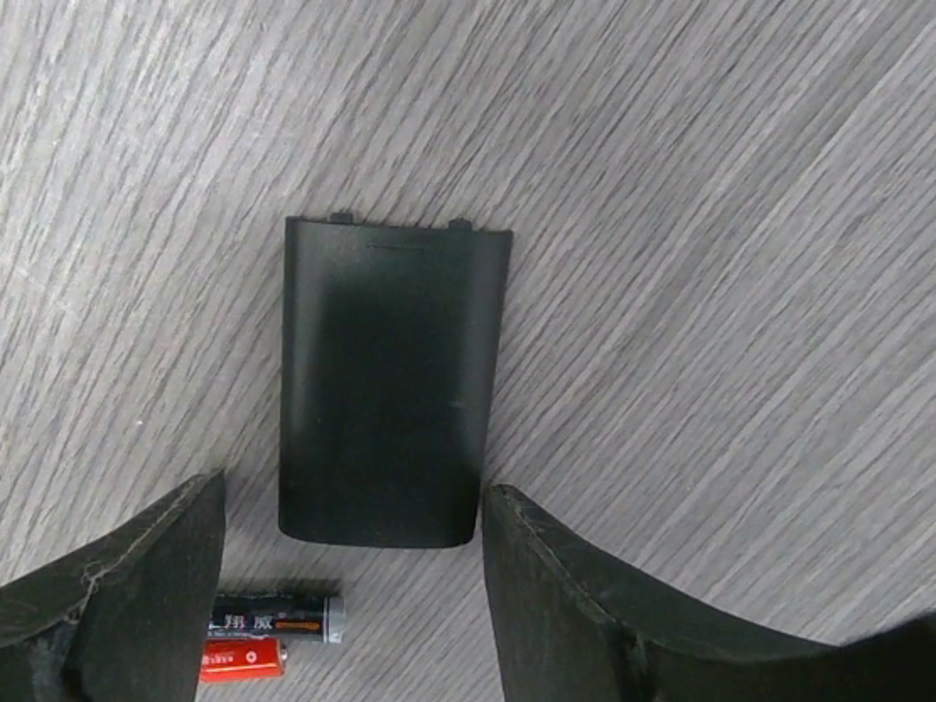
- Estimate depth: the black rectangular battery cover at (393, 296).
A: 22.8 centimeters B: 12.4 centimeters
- B: 12.4 centimeters
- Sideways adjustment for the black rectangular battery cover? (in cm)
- 0.8 centimeters right
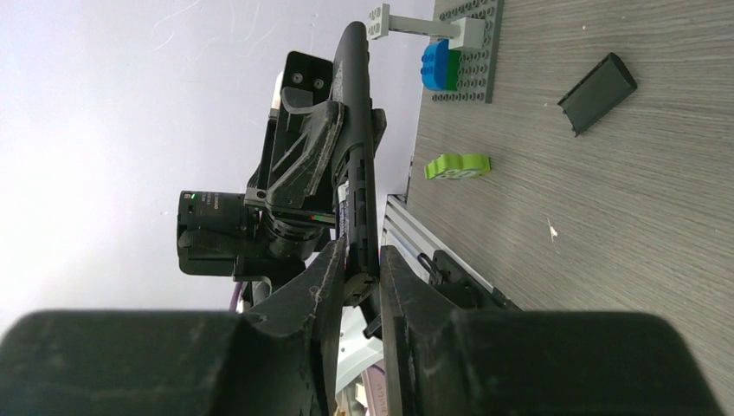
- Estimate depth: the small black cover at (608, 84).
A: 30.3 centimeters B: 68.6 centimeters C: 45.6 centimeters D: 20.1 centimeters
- A: 30.3 centimeters
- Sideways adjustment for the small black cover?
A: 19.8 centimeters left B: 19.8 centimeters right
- B: 19.8 centimeters right
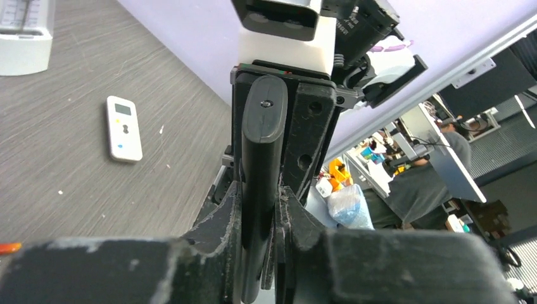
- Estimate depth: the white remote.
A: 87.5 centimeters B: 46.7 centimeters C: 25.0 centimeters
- B: 46.7 centimeters
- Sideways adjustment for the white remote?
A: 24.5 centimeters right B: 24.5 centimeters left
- B: 24.5 centimeters left
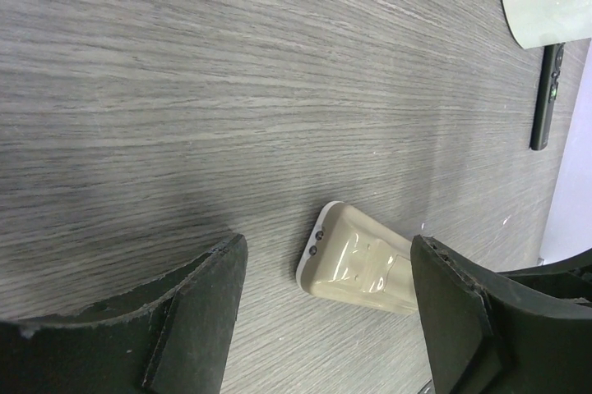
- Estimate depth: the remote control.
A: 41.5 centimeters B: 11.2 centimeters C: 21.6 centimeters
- A: 41.5 centimeters
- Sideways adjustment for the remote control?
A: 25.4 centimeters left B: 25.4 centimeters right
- B: 25.4 centimeters right
